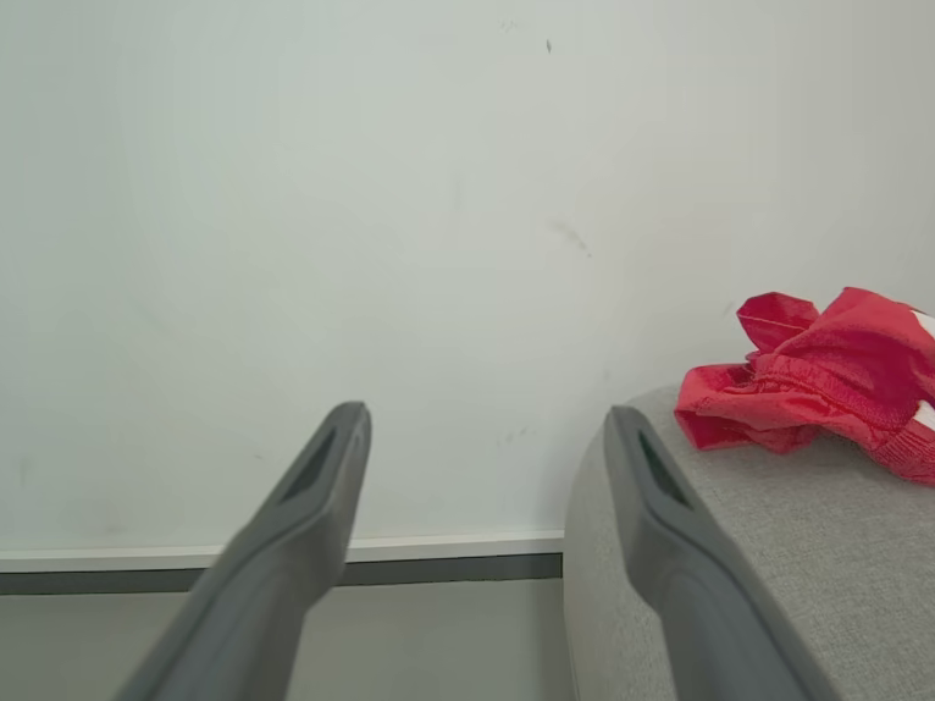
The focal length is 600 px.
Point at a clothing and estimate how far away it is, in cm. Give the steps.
Pixel: (863, 370)
Edges: (854, 439), (877, 295)
Apparent size = sqrt((877 - 854)^2 + (439 - 295)^2) = 146 px
Real size: about 8.1 cm
Depth = focal length * real size / apparent size = 600 * 8.1 / 146 = 33.3 cm
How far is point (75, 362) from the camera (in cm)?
61.6
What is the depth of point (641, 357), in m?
0.62
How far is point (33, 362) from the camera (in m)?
0.61
